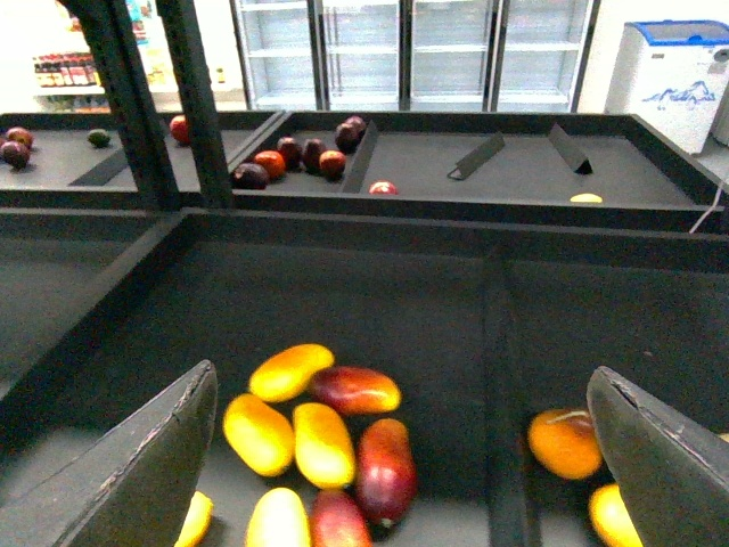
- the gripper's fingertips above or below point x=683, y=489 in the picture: above
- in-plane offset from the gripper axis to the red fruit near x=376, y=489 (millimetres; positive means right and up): 3, -354
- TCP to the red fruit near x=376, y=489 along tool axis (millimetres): 221
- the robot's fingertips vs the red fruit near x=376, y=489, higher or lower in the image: higher
